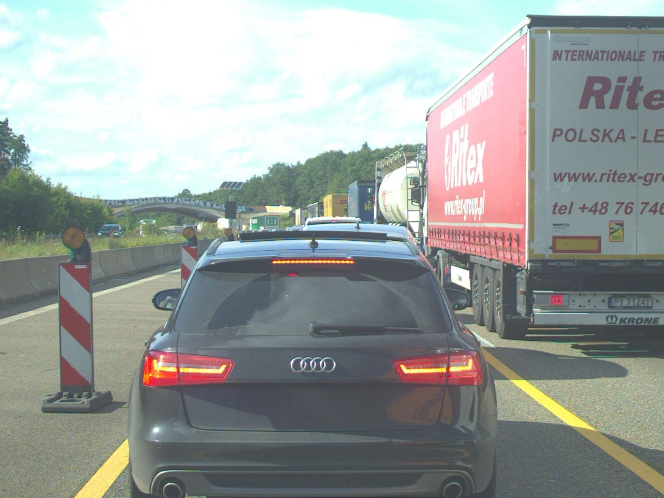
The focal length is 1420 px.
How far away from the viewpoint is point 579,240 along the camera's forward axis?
53.6 ft

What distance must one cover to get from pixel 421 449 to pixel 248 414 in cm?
79

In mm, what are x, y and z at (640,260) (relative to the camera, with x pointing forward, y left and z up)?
(16222, -3520, -134)

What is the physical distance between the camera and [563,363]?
16195 millimetres

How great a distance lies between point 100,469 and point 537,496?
9.12 feet

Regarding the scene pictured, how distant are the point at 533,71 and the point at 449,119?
1134 cm

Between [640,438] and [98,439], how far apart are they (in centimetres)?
393

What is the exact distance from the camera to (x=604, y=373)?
15.2 meters

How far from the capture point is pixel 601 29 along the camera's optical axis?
16.3 metres

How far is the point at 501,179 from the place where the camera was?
65.4ft

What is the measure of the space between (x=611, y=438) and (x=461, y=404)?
430 centimetres

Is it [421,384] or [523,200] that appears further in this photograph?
[523,200]

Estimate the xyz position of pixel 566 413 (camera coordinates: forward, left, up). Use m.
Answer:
(11.71, -1.93, -1.35)

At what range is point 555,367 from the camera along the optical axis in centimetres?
1575

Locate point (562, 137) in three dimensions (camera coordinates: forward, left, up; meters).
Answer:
(16.24, -2.64, 1.26)

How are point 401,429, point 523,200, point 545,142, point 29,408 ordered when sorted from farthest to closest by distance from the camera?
point 523,200
point 545,142
point 29,408
point 401,429

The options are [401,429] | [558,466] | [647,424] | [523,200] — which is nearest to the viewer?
[401,429]

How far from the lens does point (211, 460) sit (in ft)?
21.1

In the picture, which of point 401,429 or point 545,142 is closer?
point 401,429

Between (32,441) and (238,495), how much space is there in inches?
158

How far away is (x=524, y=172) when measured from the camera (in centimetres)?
1752

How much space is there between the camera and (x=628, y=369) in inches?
632
